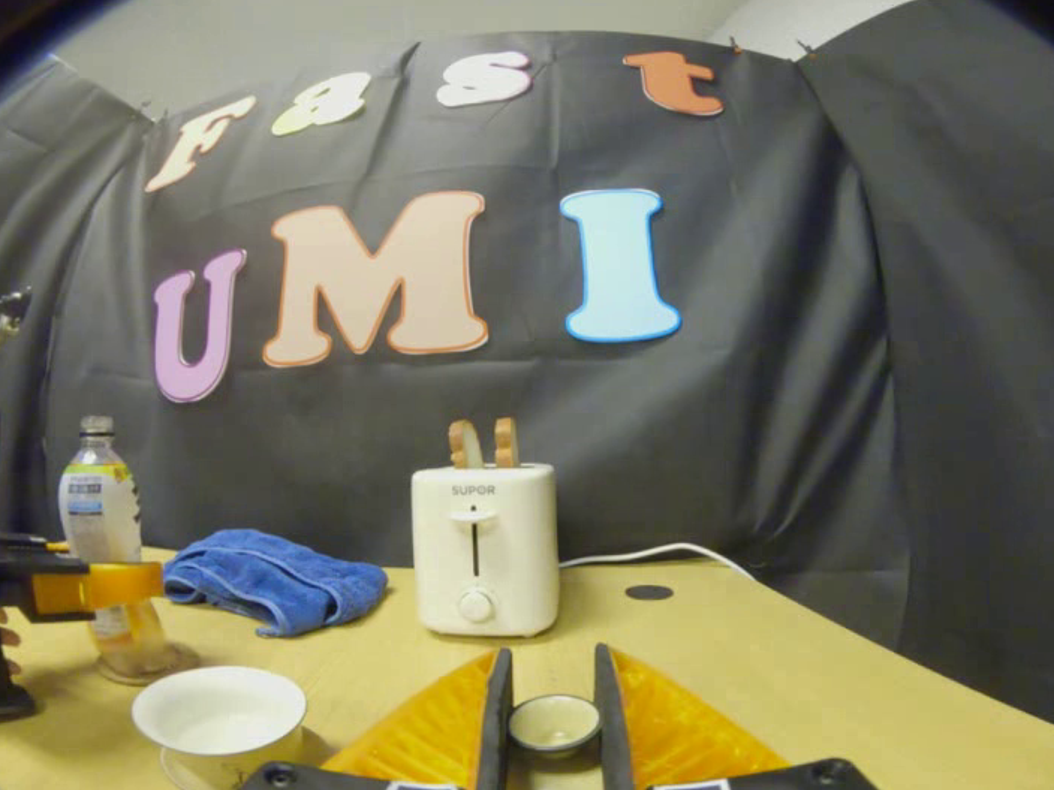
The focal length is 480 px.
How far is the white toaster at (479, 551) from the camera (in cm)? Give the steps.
Physical span ≈ 13.5 cm
Edges: (413, 554), (555, 549)
Span in pixels = sqrt((555 - 413)^2 + (554 - 549)^2) = 142 px
Depth = focal length * physical span / span in pixels = 480 * 13.5 / 142 = 45.6 cm
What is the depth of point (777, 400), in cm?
63.8
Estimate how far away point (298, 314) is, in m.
0.68
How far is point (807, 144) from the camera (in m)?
0.61
